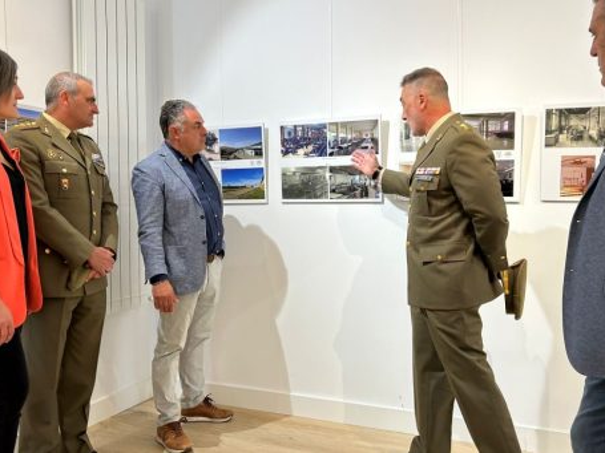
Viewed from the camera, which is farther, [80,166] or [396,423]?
[396,423]

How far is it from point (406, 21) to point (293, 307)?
1.71m

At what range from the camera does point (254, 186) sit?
3267 mm

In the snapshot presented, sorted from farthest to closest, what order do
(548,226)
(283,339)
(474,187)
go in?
(283,339), (548,226), (474,187)

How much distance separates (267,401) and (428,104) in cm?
199

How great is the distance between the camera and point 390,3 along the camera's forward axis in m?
2.88

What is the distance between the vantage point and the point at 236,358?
338 cm

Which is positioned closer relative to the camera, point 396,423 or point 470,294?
point 470,294

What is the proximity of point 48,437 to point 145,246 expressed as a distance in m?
0.94

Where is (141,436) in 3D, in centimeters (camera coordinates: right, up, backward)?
(-88, -114, -296)

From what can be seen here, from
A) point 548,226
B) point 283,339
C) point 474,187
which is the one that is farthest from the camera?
point 283,339

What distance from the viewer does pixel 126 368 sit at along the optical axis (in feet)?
10.9

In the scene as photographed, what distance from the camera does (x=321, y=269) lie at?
3.13 metres

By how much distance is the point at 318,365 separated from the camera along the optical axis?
125 inches

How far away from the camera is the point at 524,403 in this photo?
269cm

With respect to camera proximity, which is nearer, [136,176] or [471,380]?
[471,380]

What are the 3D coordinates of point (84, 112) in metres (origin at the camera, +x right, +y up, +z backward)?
(-1.01, 0.53, -2.53)

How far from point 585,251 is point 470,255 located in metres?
0.92

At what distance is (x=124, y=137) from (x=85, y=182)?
0.76 meters

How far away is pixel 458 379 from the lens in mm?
2207

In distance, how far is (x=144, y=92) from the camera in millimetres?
3330

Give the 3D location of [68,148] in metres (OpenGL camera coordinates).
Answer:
(-1.05, 0.35, -2.44)

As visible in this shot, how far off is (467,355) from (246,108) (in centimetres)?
194
